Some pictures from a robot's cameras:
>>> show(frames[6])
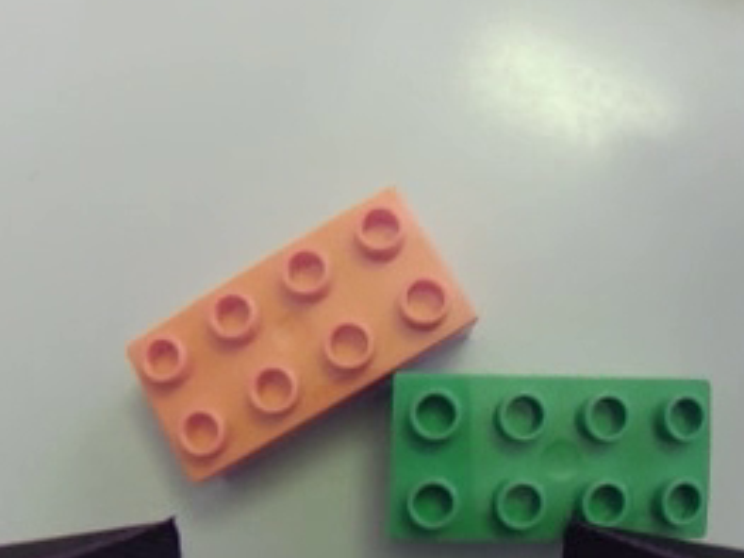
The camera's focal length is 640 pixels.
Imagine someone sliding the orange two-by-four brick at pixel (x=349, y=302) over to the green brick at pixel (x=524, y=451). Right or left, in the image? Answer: right
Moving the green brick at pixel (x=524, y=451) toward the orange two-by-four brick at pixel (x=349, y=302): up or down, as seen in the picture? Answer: up
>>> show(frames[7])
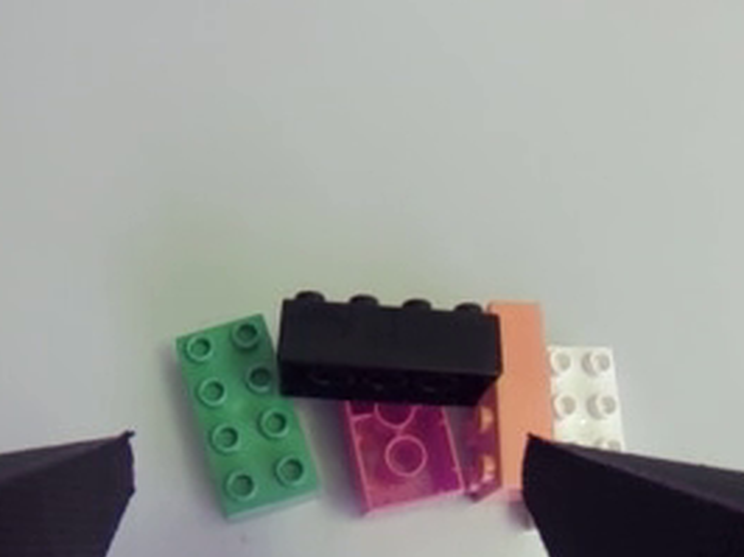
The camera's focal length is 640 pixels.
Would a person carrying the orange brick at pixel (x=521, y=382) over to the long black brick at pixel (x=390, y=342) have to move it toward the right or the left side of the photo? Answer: left
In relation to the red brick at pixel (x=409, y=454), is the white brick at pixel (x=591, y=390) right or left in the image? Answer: right
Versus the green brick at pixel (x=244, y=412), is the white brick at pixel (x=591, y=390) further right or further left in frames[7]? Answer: right
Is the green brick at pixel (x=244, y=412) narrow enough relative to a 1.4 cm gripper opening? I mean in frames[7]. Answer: no
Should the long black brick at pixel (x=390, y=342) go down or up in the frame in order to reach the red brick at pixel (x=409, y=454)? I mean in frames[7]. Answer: down
